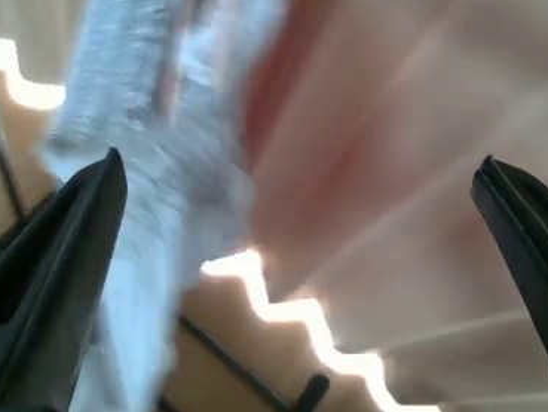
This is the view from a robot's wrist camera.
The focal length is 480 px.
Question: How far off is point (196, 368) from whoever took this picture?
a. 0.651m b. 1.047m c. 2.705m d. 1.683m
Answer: b

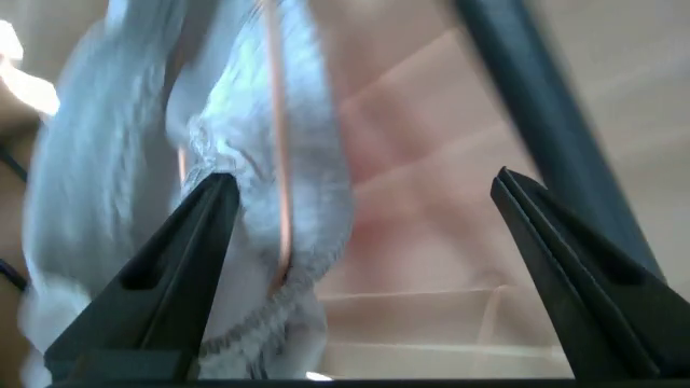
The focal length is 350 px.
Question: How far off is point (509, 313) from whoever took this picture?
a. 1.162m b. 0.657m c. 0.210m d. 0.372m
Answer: b

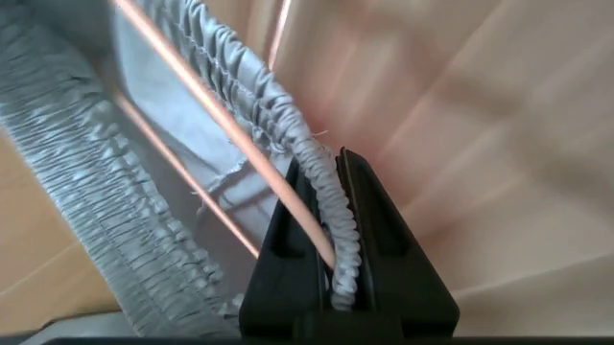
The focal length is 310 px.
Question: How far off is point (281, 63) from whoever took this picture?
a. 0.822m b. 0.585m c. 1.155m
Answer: b

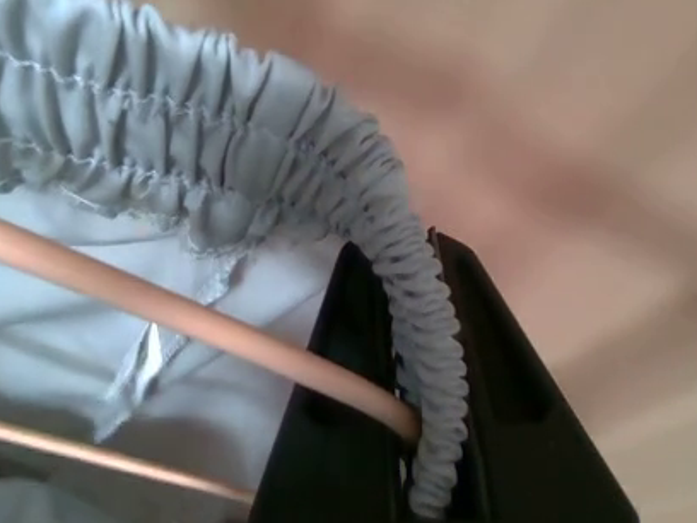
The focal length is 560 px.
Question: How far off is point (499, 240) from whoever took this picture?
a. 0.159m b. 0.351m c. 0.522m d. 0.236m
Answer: c

